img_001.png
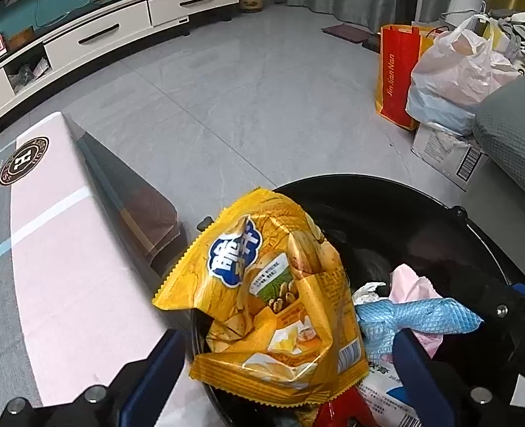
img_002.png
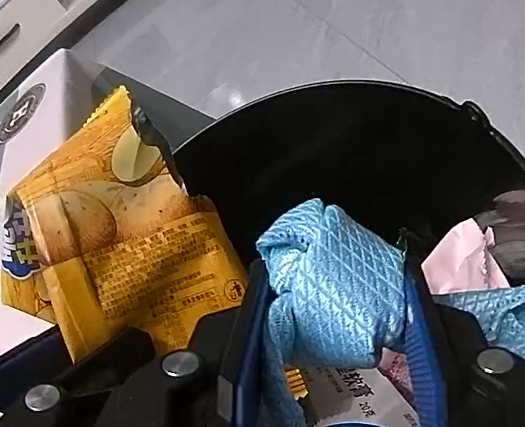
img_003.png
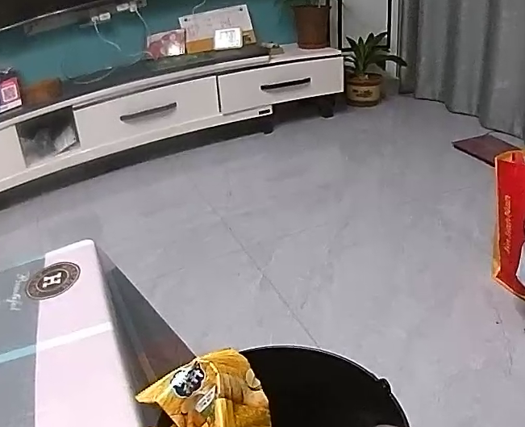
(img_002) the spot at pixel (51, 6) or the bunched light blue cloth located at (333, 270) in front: The bunched light blue cloth located at (333, 270).
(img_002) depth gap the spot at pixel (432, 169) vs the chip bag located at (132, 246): 61mm.
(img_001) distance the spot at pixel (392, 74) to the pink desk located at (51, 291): 1032mm.
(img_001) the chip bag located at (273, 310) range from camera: 166mm.
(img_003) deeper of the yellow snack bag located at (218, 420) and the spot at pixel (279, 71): The spot at pixel (279, 71).
